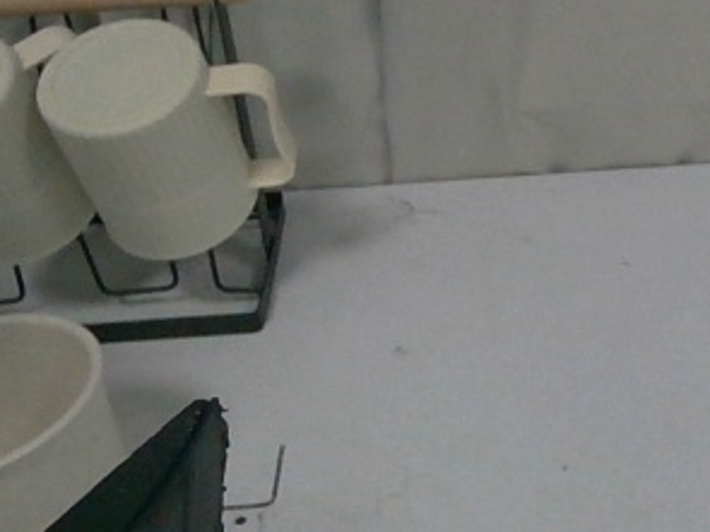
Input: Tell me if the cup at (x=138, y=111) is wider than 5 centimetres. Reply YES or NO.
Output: YES
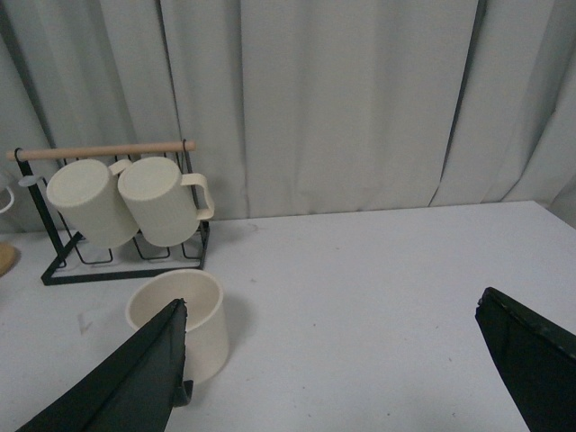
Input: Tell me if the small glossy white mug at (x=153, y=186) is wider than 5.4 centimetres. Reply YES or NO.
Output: YES
